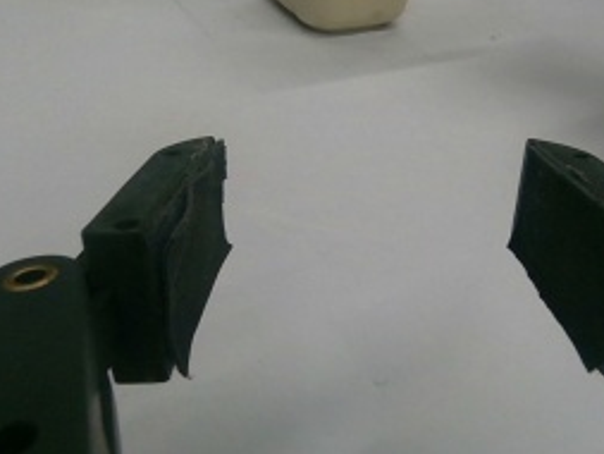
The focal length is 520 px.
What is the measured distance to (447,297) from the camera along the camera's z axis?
18.7 cm

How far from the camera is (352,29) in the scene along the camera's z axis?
0.340 m

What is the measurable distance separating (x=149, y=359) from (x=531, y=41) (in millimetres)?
378

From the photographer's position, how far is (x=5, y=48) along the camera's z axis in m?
0.272

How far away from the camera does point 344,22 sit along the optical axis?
0.323m

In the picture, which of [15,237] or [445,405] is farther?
[15,237]

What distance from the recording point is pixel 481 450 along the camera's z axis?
148 millimetres

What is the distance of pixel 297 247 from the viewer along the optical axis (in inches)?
7.76

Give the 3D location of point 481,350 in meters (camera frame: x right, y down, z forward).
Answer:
(0.061, 0.042, 0.173)

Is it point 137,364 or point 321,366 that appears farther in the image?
point 321,366

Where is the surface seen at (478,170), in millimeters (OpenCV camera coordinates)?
(86, -27, 245)

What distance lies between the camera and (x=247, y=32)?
319 millimetres

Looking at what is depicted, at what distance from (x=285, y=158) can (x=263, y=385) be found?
4.33 inches

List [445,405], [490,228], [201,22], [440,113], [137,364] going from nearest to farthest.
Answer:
[137,364] < [445,405] < [490,228] < [440,113] < [201,22]

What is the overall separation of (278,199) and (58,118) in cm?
10.7

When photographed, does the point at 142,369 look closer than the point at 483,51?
Yes

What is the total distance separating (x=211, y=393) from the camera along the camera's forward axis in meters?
0.153

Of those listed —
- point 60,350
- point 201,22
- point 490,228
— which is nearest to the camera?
point 60,350

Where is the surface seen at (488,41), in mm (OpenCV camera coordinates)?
(133, -133, 357)

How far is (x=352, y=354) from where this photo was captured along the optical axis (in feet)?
0.546

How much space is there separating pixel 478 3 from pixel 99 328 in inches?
16.77

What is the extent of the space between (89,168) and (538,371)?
18.5cm
